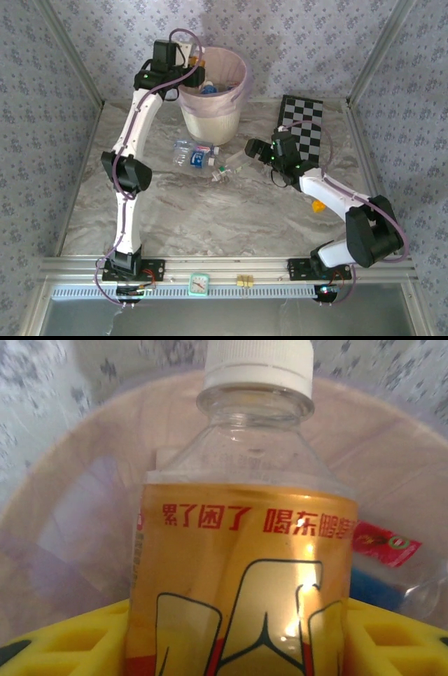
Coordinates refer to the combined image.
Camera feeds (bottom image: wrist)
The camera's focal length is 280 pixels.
### Determine the left-right offset of the ribbed white screw cap @ <258, 368> from the fingertips. Use centimetres. Return JSON. Count left as positive.
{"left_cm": -0.7}

### Across and up/down, how far is the orange-labelled bottle @ <245, 550> from where the TCP is pointing? Use centimetres. Return JSON. Positive means left and up.
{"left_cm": -0.3, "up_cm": 3.9}

### Relative to my gripper, is the translucent pink bag @ <62, 550> on the left or the right? Return JSON.
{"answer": "left"}

### How far does the arm still need to advance before the fingertips are even with the translucent pink bag @ <62, 550>? Use centimetres. Return JSON.
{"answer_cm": 6.2}

### Does the robot need to move its hand up or down, as its camera sees things, to point at the ribbed white screw cap @ <258, 368>? Return JSON.
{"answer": "up"}

